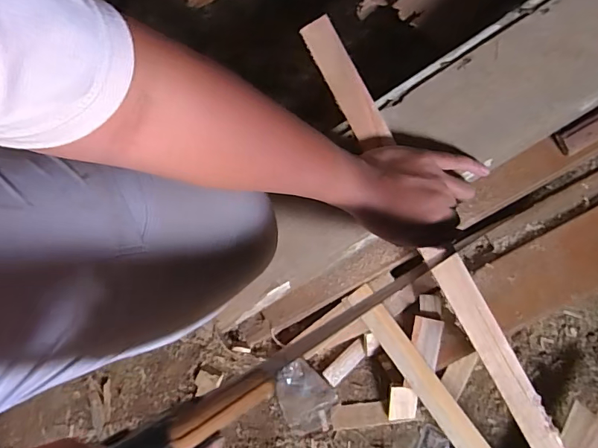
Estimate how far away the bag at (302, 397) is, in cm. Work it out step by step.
Edges: (302, 359), (302, 435)
Actual span ≈ 10.6 cm
Span in pixels = 435 - 359 = 76 px
Focal length ≈ 440 px
Distance = focal length × actual span / span in pixels = 440 × 10.6 / 76 = 61.4 cm
